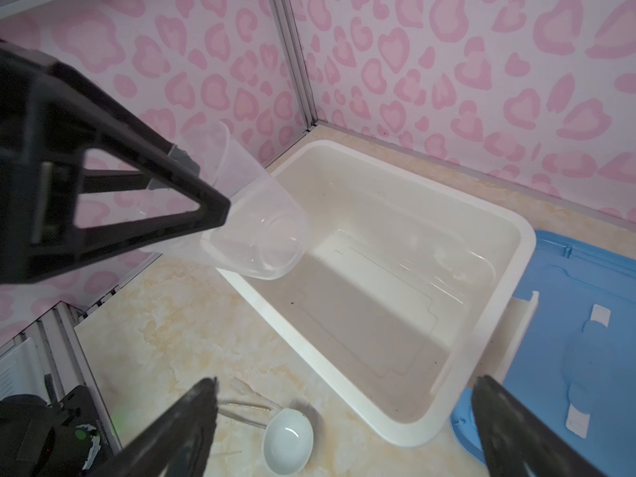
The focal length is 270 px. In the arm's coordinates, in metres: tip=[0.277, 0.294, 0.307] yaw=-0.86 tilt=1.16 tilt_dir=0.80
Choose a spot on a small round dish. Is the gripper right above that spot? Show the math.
Small round dish: at (288, 436)
Where the gripper would land: (374, 431)
Error right in the picture ≈ -0.126 m
Error up in the picture ≈ 0.012 m
Picture right, in the arm's axes = (cos(yaw), sin(yaw)) = (cos(-0.86), sin(-0.86)) = (0.652, -0.758)
Picture up, in the arm's axes = (-sin(yaw), cos(yaw)) = (0.758, 0.652)
Move = error right × picture right + error up × picture up = -0.126 × (0.652, -0.758) + 0.012 × (0.758, 0.652) = (-0.073, 0.103) m
Goal = tip + move = (0.277, 0.294) + (-0.073, 0.103) = (0.204, 0.397) m
Length of the move = √((-0.073)² + 0.103²) = 0.126 m
Lined up (within 0.02 m)? 0.126 ≥ 0.02, so no
